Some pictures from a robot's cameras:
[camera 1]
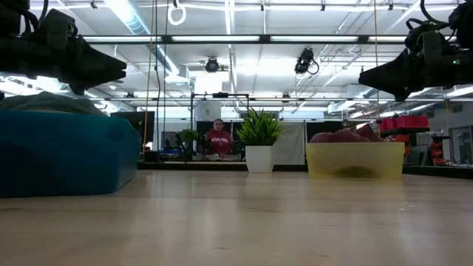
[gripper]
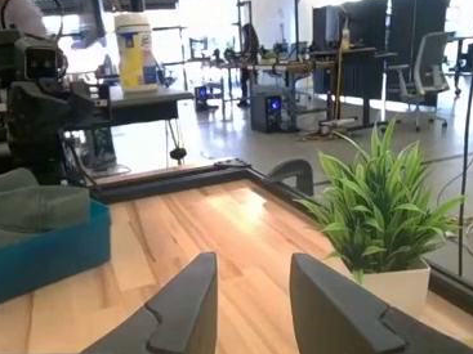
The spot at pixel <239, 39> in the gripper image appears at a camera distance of 523.2 cm.
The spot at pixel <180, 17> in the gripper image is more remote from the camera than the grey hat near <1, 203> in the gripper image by 471.3 cm.
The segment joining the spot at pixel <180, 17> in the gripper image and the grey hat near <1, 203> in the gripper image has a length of 513.0 cm.
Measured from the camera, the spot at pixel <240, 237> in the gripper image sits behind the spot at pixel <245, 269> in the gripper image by 8.8 cm.
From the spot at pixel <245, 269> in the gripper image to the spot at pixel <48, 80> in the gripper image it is 36.5 cm.
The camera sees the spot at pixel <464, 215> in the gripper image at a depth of 267.9 cm.
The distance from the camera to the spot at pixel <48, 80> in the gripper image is 56.0 cm.
